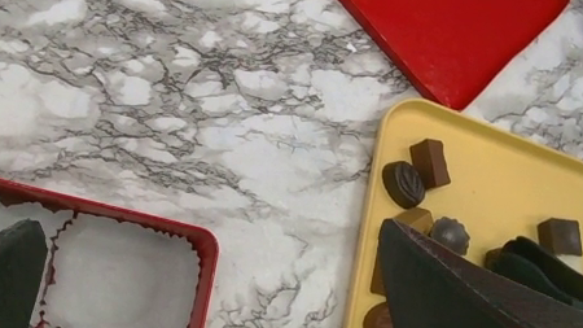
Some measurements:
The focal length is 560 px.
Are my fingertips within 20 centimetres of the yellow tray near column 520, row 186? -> No
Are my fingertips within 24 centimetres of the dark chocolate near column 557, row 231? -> No
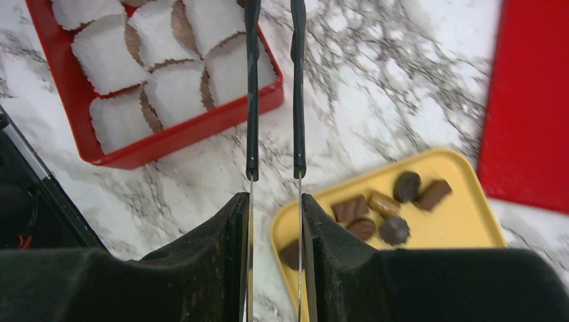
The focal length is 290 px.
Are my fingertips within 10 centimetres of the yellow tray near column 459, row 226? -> No
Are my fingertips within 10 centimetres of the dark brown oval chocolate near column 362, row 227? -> No
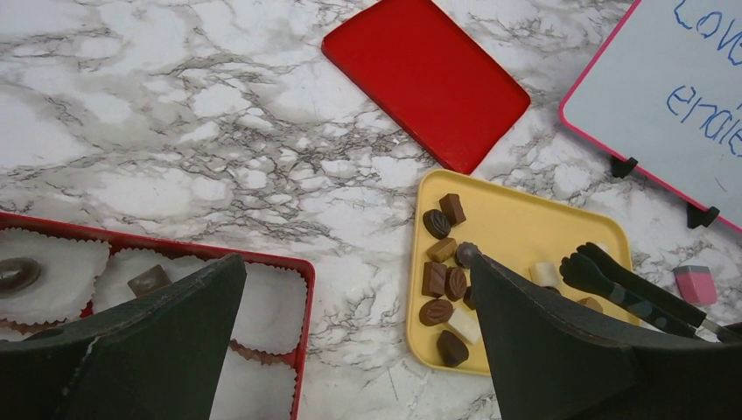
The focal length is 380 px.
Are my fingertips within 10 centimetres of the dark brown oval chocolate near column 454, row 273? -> No
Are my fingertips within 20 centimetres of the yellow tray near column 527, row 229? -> No
